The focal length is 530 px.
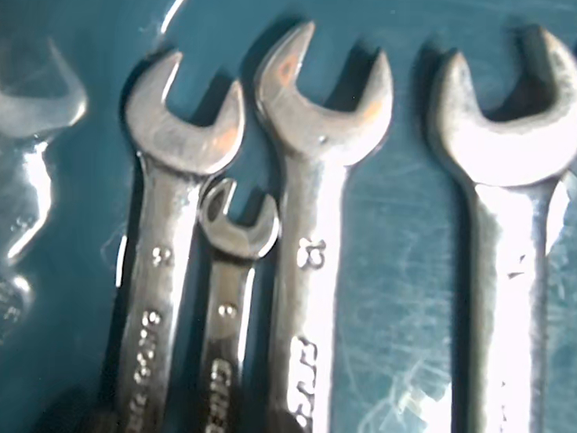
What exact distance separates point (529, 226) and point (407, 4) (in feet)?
0.151

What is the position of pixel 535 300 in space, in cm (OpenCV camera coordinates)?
(4.5, 1.4, 11.4)

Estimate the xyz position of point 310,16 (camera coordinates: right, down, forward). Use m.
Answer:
(0.004, -0.037, 0.102)

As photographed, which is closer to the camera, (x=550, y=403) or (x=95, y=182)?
(x=95, y=182)

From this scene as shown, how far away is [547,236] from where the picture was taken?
0.115 metres

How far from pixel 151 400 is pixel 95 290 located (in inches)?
0.82

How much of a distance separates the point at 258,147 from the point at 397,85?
0.097ft

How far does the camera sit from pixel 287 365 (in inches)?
3.98

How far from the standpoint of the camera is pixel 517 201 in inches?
4.34

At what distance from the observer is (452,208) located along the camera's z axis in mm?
110

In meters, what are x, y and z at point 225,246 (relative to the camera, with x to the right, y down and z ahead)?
(-0.012, 0.005, 0.099)

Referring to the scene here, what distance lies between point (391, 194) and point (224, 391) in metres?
0.047

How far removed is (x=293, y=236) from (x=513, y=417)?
51mm

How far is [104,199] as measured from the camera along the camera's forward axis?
0.308ft

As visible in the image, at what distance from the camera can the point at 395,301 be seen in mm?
108

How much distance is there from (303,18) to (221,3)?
0.016m

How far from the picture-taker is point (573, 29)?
0.112m

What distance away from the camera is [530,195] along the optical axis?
0.111m

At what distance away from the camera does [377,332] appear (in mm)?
107
